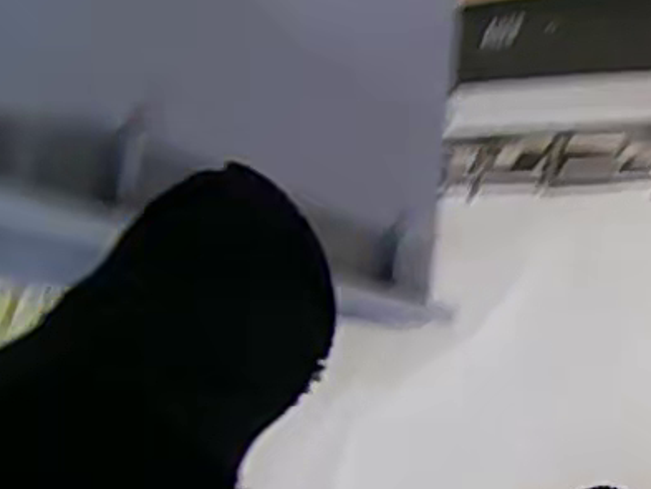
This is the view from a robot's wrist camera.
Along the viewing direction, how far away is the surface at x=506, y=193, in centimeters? 56.3 cm
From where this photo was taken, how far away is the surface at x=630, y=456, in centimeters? 45.3 cm
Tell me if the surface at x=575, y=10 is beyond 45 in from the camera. no
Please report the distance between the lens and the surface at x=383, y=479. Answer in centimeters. 54.3 cm
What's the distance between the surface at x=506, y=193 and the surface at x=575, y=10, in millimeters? 125 mm
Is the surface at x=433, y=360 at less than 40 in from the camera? yes
